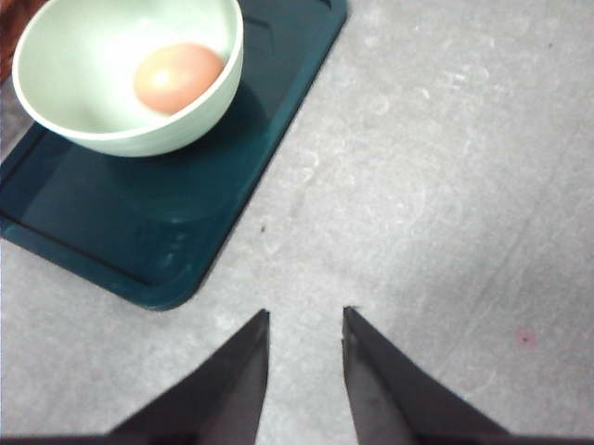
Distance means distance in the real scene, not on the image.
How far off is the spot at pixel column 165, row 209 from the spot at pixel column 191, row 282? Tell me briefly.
Just about 5.4 centimeters.
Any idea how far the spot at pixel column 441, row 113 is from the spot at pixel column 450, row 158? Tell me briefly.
Looks like 3.4 centimeters.
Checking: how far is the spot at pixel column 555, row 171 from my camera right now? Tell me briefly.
I'd estimate 25.9 centimeters.
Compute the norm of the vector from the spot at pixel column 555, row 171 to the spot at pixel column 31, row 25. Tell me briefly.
~31.7 centimeters
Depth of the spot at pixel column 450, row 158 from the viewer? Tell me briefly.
26.8 centimeters or so.
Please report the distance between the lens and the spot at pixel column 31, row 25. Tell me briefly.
It's 23.3 centimeters away.
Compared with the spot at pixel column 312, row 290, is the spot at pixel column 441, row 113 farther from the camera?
Yes.
